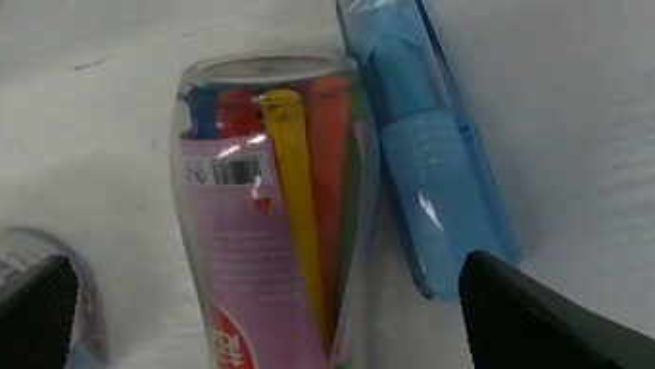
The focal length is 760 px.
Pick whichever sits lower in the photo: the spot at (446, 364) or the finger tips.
The spot at (446, 364).
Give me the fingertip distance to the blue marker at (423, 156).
53 millimeters.
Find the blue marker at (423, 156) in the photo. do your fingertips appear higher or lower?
Lower.
